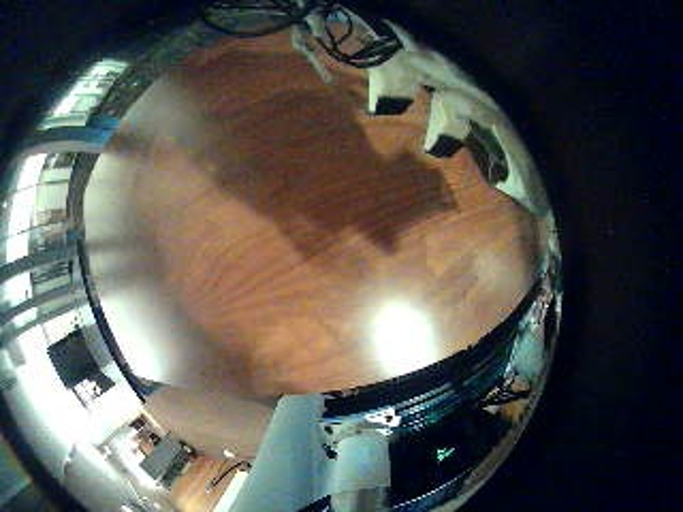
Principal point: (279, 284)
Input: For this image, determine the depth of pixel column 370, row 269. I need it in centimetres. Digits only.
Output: 10.2
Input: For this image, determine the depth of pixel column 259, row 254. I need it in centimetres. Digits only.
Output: 12.1
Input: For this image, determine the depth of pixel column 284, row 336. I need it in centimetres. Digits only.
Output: 13.4
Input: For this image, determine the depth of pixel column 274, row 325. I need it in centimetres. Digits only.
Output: 13.4
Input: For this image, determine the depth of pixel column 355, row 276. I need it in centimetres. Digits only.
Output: 10.6
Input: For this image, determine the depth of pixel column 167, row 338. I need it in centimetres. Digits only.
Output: 18.9
